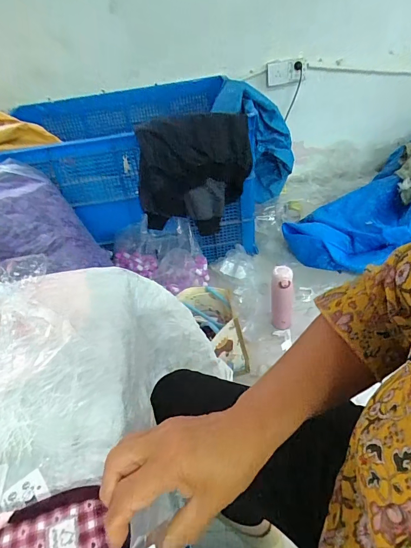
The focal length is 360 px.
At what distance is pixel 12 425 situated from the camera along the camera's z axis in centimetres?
38.8

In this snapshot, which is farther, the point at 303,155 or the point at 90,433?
the point at 303,155

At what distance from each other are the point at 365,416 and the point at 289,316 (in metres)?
0.87

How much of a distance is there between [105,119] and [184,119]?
26.78 inches

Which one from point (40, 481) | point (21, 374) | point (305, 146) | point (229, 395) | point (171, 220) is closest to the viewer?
point (40, 481)

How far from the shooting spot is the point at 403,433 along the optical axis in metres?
0.23

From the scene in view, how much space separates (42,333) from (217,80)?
1.28 meters

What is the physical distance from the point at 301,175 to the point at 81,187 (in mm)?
1110

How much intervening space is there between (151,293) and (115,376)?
0.23 meters

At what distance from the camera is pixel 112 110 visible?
150.7cm

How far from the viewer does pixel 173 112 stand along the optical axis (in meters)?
1.57

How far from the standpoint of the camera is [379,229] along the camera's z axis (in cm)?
123.3

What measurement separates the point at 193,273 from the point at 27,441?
0.89 meters

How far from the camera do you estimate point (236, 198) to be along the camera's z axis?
1225mm

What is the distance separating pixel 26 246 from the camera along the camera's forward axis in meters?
0.97

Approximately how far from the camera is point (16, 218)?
93.1cm

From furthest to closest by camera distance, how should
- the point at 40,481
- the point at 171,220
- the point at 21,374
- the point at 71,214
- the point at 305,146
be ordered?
the point at 305,146
the point at 171,220
the point at 71,214
the point at 21,374
the point at 40,481

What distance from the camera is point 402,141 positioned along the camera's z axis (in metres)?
1.79

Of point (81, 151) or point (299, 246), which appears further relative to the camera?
point (299, 246)

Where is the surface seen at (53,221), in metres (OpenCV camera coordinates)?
(-0.423, -0.145, 1.001)

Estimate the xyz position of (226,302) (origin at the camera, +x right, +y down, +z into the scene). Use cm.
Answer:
(5.8, 7.7, 97.2)

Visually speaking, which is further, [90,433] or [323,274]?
[323,274]

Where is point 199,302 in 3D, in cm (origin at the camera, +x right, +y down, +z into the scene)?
(-1.6, 8.2, 102.7)
